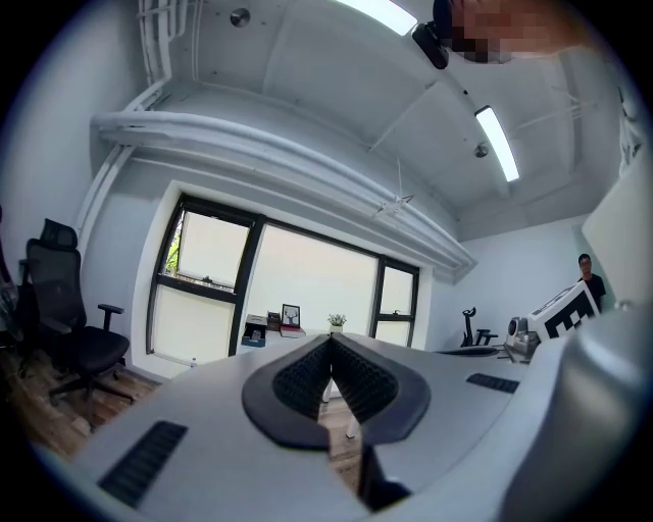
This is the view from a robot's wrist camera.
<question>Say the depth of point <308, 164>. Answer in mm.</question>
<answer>~1026 mm</answer>
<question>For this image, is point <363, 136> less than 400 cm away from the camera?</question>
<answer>yes</answer>
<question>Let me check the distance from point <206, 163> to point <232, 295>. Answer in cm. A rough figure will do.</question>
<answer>~129 cm</answer>
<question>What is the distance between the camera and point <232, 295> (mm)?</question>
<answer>~1323 mm</answer>
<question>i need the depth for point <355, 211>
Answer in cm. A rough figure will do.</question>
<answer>~166 cm</answer>
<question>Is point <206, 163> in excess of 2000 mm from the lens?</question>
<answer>no</answer>
